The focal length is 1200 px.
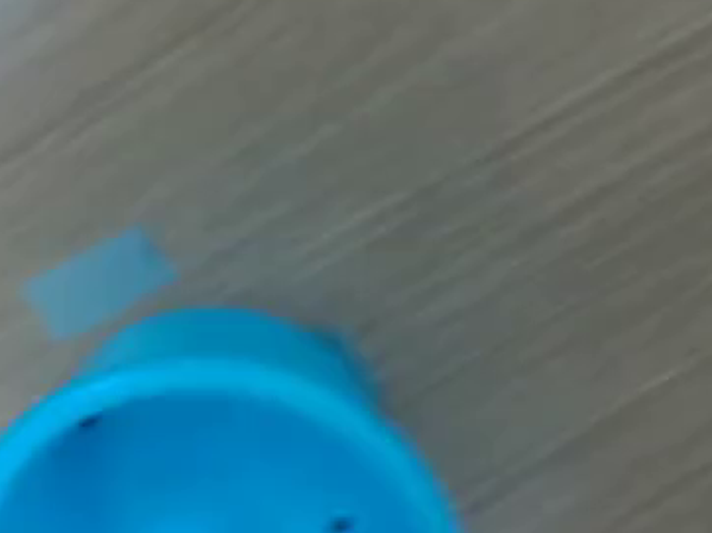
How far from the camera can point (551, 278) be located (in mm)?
293

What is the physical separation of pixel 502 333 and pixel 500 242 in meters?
0.02

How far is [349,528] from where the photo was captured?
0.29 m

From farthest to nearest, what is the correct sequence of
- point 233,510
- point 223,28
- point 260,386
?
point 233,510
point 223,28
point 260,386

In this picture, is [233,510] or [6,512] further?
[233,510]

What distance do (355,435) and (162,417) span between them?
8.7 centimetres

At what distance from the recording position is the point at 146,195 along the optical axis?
0.28 metres

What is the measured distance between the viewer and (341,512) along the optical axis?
29.5 cm

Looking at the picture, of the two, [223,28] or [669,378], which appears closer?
[223,28]

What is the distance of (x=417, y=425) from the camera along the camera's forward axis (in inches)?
11.79

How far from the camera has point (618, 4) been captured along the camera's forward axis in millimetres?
280

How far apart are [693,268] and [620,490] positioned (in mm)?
59

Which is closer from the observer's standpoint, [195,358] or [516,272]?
[195,358]

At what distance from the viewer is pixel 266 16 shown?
0.899 ft

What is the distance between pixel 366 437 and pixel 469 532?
0.336 ft

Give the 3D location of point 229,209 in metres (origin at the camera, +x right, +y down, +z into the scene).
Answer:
(-0.030, -0.014, 0.283)

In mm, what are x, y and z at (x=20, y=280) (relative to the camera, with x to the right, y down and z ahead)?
(-80, 3, 283)

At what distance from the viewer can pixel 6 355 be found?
11.30 inches

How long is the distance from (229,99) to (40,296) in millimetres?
66

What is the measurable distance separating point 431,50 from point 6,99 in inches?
3.86

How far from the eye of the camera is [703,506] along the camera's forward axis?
0.31 m

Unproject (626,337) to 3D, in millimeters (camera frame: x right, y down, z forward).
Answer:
(65, 17, 298)

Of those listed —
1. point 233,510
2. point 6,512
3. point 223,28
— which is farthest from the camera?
point 233,510
